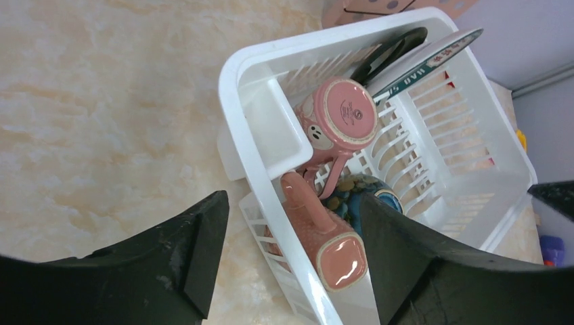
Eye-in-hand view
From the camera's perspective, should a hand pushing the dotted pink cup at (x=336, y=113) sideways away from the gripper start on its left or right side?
Left
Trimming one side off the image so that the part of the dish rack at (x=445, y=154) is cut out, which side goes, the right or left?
Right
